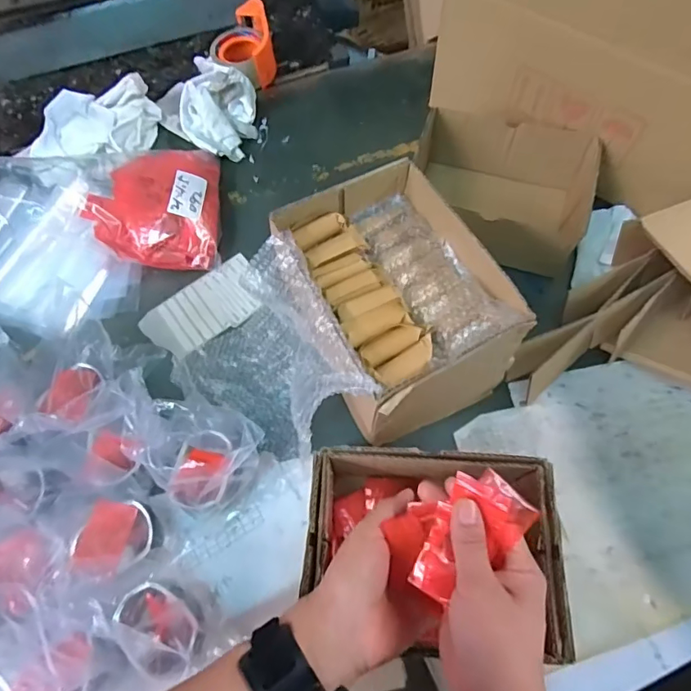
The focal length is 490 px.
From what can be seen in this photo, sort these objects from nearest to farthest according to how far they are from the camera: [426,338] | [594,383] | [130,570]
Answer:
[426,338] < [130,570] < [594,383]

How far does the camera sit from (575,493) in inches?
19.66

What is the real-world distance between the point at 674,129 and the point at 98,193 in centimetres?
68.1

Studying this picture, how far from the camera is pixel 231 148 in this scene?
68.1cm

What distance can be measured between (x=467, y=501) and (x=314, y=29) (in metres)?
0.786

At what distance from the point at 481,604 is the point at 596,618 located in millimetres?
213

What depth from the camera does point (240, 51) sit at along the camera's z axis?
755mm

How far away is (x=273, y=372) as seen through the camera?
552 mm

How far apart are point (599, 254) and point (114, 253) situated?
1.949ft

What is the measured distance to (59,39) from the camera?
31.29 inches

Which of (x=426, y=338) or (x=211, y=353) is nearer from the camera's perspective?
(x=426, y=338)

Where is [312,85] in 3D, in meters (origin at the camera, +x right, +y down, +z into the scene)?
(-0.052, -0.413, 0.768)

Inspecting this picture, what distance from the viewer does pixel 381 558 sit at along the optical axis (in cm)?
35.3

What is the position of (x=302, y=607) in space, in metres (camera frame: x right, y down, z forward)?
(-0.029, 0.176, 0.332)

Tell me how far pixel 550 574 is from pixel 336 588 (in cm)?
17.1

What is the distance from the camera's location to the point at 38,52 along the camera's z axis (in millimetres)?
777

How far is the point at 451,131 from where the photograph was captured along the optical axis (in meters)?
0.616

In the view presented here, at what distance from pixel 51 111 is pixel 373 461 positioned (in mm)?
735

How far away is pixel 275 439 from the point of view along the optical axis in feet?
1.734

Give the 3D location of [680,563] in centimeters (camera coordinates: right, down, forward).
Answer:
(30.7, 19.9, 46.2)

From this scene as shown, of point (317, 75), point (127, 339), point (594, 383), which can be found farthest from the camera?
point (317, 75)

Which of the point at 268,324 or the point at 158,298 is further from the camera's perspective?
the point at 158,298
